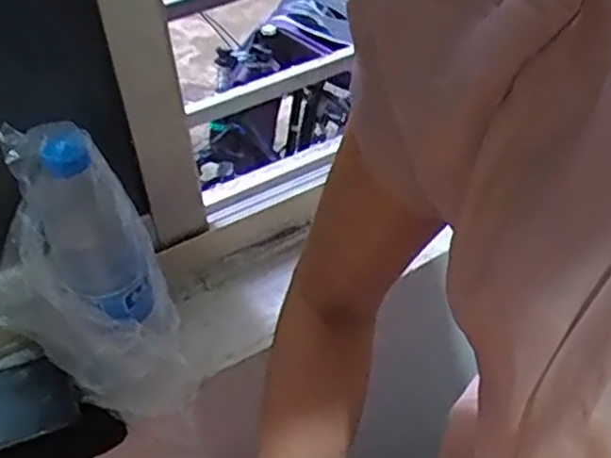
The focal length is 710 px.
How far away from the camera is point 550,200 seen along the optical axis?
243 millimetres

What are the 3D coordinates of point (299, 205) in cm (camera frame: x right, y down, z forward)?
(-0.6, -2.3, 70.5)

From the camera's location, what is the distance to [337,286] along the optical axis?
415 millimetres

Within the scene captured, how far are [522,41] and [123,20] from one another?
353mm

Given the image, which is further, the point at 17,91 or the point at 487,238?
the point at 17,91

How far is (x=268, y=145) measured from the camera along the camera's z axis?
77.87 inches

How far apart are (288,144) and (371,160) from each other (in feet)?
5.66

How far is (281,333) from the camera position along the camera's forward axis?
1.481 ft

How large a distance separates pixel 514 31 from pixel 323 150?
2.063 feet

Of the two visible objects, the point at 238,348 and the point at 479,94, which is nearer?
the point at 479,94

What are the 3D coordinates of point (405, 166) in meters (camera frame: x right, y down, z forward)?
(0.050, -0.031, 0.354)

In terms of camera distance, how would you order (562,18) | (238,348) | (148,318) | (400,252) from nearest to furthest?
(562,18)
(400,252)
(148,318)
(238,348)

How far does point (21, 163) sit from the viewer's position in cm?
48.1

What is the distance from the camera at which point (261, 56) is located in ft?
4.59

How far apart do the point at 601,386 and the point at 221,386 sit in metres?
0.43

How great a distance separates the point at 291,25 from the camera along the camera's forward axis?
1646 mm

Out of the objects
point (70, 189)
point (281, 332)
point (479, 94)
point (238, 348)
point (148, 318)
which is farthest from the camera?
point (238, 348)

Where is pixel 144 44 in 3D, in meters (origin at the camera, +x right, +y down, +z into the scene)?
(-0.123, -0.140, 0.537)

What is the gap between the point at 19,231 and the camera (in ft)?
1.69

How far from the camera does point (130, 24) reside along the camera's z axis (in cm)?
51.8

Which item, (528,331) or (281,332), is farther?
(281,332)

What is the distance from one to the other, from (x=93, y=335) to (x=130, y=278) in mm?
52

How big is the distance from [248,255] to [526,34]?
481 millimetres
